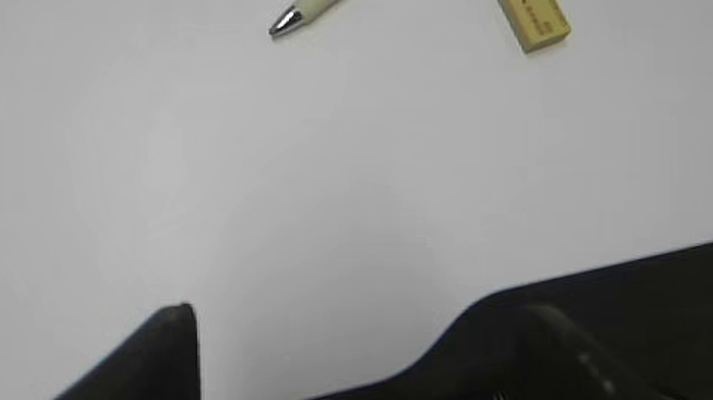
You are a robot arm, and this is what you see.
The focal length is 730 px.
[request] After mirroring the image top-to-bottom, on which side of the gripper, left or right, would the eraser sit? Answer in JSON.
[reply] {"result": "right"}
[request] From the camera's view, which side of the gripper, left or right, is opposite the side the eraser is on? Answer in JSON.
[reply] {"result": "left"}
